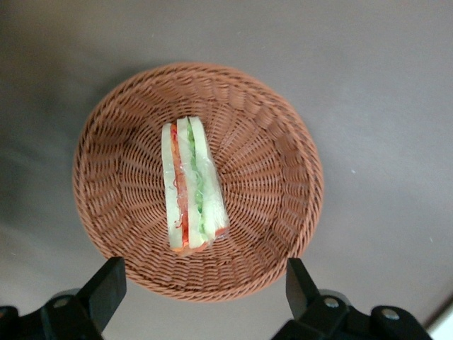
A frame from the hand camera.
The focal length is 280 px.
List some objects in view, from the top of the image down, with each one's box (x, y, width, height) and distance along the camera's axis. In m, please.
1. brown wicker basket: [74, 63, 249, 238], 0.345 m
2. wrapped sandwich: [161, 117, 68, 139], 0.252 m

